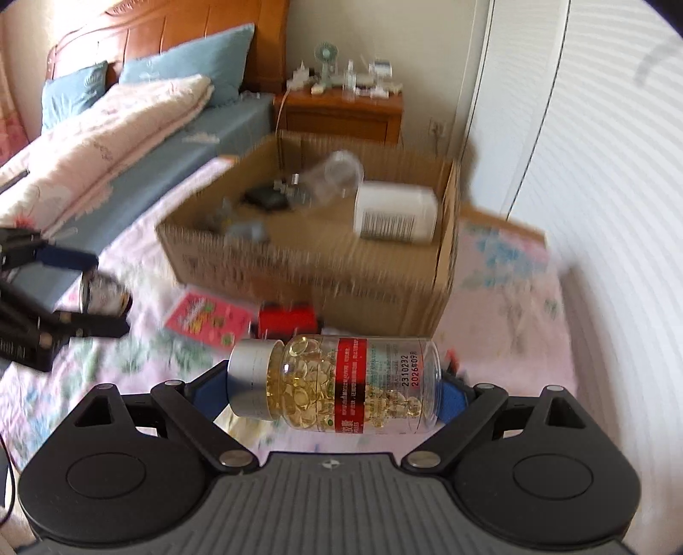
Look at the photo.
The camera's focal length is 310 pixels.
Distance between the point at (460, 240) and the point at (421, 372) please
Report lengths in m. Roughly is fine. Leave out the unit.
0.30
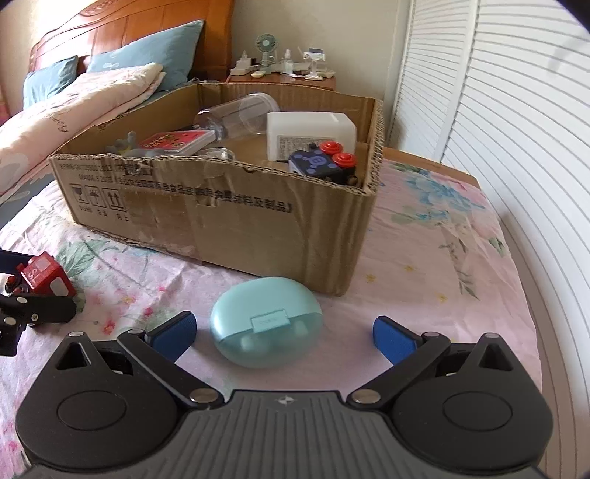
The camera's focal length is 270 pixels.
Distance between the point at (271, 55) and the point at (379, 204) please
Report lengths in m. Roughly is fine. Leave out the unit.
1.24
